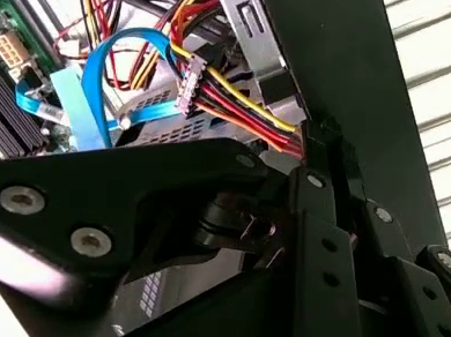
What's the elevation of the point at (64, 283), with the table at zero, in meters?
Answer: ~0.279 meters.
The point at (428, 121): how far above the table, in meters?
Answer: ~0.000 meters.
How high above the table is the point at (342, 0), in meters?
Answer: ~0.179 meters.
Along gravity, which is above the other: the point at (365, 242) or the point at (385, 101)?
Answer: The point at (365, 242).
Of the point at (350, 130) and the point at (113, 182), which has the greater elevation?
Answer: The point at (113, 182).
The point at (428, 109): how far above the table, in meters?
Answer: ~0.000 meters.
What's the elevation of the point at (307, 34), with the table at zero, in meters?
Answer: ~0.179 meters.
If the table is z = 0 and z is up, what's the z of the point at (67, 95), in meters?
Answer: ~0.205 meters.
